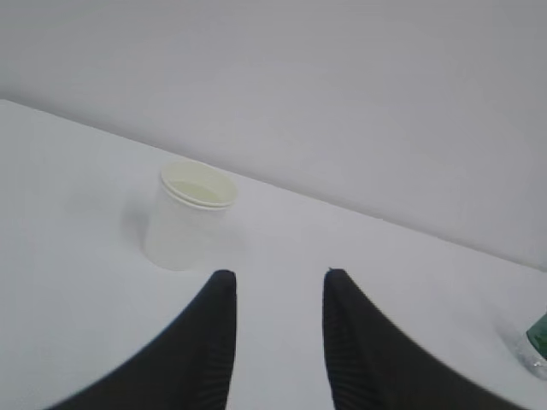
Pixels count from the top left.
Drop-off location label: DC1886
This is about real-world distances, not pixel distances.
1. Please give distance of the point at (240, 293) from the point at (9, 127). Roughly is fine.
32 centimetres
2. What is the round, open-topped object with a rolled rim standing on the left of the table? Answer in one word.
Cup
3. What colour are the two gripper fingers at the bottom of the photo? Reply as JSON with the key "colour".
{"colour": "black"}
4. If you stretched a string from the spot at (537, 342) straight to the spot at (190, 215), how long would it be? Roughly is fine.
48 centimetres
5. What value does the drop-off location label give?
The label gives DC1886.
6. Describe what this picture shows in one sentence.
A gripper's two black fingers point over a white surface with a white paper cup on the left and a partly visible clear and green object at the right edge.
